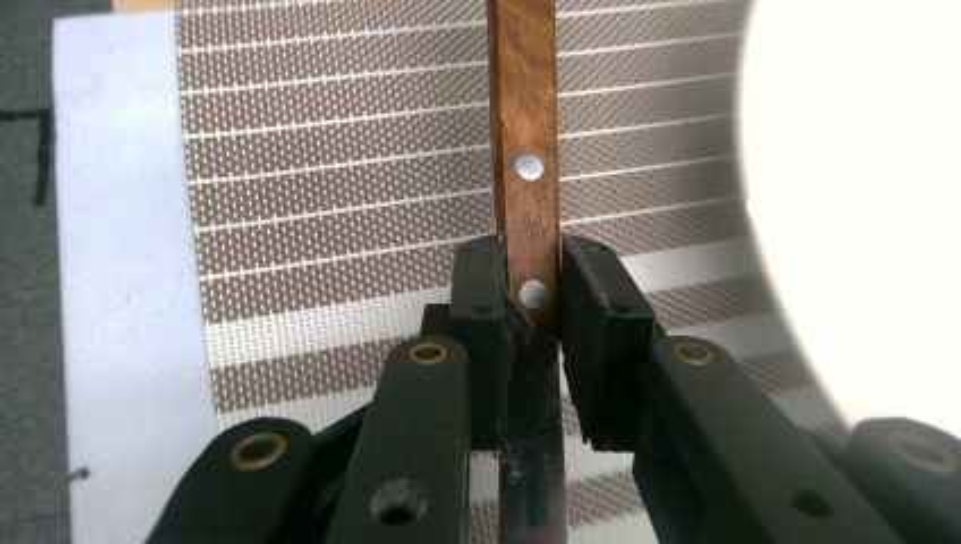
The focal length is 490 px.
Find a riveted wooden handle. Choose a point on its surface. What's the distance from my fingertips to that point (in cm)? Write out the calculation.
Where the fingertips would meet: pixel (524, 281), depth ≈ 11.2 cm
Riveted wooden handle: pixel (522, 37), depth ≈ 9.9 cm
Ahead = object depth − fingertip depth = 9.9 − 11.2 = -1.3 cm
Right of the fingertips ≈ -0.1 cm
Down from the fingertips ≈ -5.0 cm
Straight-line distance = √(ahead² + right² + down²) = √((-1.3)² + (-0.1)² + (-5.0)²) = 5.2 cm
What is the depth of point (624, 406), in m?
0.077
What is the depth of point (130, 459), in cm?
12.2
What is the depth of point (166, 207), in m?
0.132
